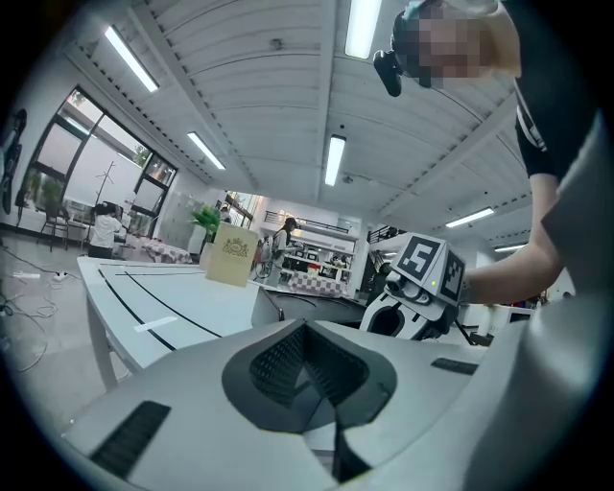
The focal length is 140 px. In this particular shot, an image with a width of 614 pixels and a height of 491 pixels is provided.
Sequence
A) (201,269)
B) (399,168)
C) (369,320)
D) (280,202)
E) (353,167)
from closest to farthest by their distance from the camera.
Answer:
1. (369,320)
2. (201,269)
3. (399,168)
4. (353,167)
5. (280,202)

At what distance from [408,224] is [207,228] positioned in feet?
15.994

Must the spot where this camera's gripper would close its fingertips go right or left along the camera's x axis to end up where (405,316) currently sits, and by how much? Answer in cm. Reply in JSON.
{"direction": "right", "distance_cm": 12.0}

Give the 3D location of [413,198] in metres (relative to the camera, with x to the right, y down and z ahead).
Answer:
(2.461, -1.076, 2.850)

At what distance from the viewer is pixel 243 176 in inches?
142.90

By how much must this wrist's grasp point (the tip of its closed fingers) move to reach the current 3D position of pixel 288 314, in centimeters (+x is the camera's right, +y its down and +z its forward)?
(-3.9, 5.7, 10.3)

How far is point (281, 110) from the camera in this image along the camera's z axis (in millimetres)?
1676

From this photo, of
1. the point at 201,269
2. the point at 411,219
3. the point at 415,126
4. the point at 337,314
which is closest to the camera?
the point at 337,314

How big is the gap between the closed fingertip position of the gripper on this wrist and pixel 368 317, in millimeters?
145

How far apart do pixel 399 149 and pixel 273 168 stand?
2.701 meters

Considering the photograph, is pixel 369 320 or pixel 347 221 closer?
pixel 369 320

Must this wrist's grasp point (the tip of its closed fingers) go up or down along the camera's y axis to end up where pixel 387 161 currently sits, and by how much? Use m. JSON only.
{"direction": "up", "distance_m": 1.525}

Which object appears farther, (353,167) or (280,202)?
(280,202)

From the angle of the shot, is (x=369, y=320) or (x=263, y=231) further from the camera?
(x=263, y=231)

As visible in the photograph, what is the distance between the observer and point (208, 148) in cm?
220.9

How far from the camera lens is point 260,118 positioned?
6.081 ft

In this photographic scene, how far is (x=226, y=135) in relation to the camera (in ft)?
7.485

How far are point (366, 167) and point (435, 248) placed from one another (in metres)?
2.953

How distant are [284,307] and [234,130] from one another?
10.687 ft

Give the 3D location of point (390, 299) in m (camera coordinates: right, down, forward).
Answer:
(0.127, 0.086, 0.197)

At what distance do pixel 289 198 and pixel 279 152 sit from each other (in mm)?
1665

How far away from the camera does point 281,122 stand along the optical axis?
1895 millimetres

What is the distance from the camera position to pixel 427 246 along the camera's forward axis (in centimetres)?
15.6

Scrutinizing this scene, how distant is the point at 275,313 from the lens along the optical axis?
0.192m

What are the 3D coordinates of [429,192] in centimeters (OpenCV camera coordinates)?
(258.8, -111.2, 246.5)

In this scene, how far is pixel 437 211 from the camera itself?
116.07 inches

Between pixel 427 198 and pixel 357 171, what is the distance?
1.787 m
